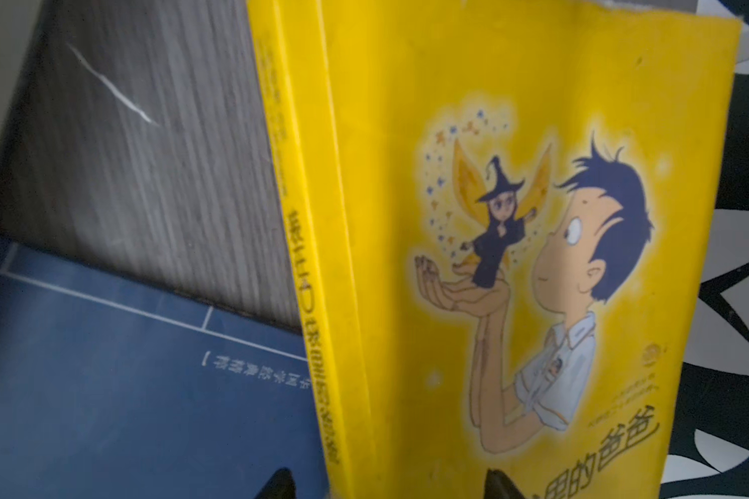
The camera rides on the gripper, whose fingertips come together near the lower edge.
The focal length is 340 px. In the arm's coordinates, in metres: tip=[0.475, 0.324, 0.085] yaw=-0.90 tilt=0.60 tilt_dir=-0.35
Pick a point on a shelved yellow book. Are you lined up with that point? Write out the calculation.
Shelved yellow book: pixel (496, 135)
Where the gripper would land if lowered straight down: (396, 484)
Error right in the image: about 0.026 m
Error up in the image: about 0.091 m
Image right, in the arm's axes = (cos(yaw), sin(yaw)) = (cos(-0.90), sin(-0.90)) = (0.622, -0.783)
Image up, in the arm's axes = (-sin(yaw), cos(yaw)) = (0.783, 0.622)
Move = error right * image right + error up * image up = 0.026 * (0.622, -0.783) + 0.091 * (0.783, 0.622) = (0.087, 0.036) m
Goal = tip + move = (0.475, 0.324) + (0.087, 0.036) = (0.562, 0.360) m
Length of the move = sqrt(0.087^2 + 0.036^2) = 0.094 m
Lined up (within 0.02 m)? 0.094 >= 0.02, so no
